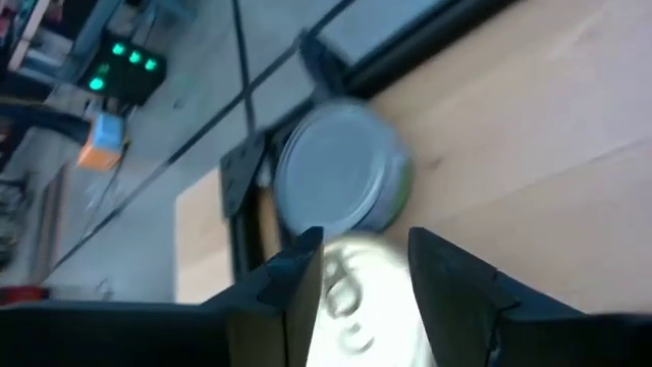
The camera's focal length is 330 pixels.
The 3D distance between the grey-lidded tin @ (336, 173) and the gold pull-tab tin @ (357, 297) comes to 68 mm.
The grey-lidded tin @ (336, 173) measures 94 mm across.
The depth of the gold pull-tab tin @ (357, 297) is 163 mm.
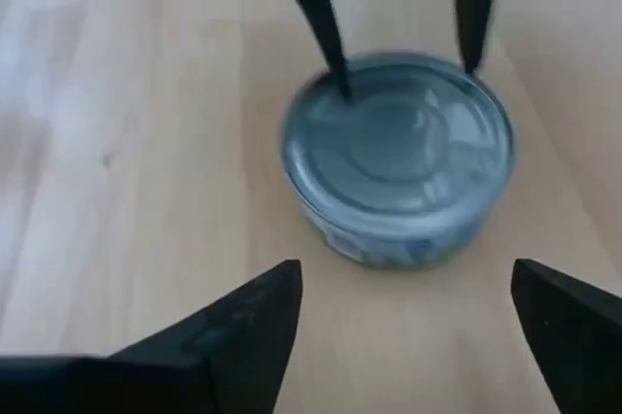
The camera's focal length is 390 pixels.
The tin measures 90 mm across.
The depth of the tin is 154 mm.
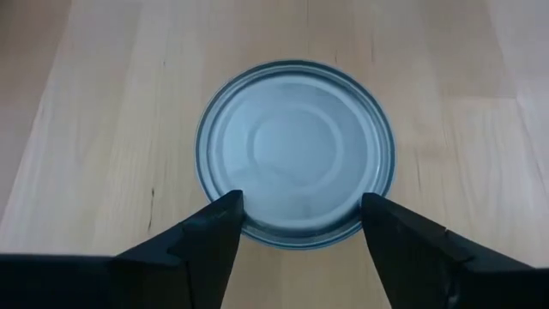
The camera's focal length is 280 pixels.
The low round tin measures 75 mm across.
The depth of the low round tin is 114 mm.
